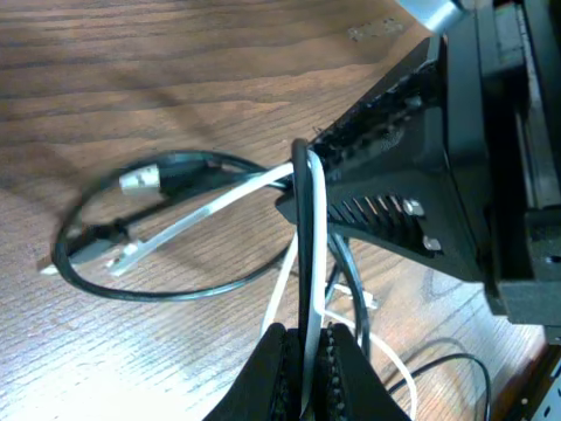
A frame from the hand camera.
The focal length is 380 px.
The distance from the camera to the surface at (493, 185) is 92 mm.
The picture puts the surface at (11, 318) at a depth of 203 mm.
The camera sees the surface at (5, 311) at a depth of 202 mm.
The scene depth at the surface at (192, 172) is 259 mm.
Checking the surface at (292, 81) against the surface at (415, 240), the one with less depth is the surface at (415, 240).
The camera sees the surface at (269, 188) at a depth of 288 mm.
